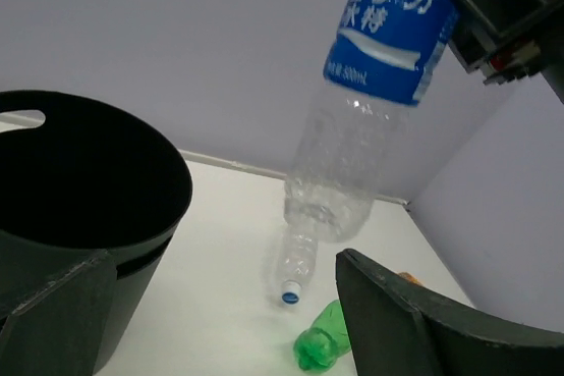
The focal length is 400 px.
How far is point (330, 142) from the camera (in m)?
0.239
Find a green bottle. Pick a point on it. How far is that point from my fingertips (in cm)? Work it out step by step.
Where the fingertips would meet: pixel (225, 255), depth ≈ 14.9 cm
Green bottle: pixel (318, 347), depth ≈ 53.7 cm
Ahead = object depth - fingertip depth = 53.7 - 14.9 = 38.8 cm
Right of the fingertips ≈ 11.0 cm
Down from the fingertips ≈ 16.8 cm
Straight-line distance = √(ahead² + right² + down²) = √(38.8² + 11.0² + 16.8²) = 43.7 cm
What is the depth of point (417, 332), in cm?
8.1
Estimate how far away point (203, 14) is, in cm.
67.4
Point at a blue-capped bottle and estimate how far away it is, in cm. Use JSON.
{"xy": [397, 21], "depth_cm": 20.5}
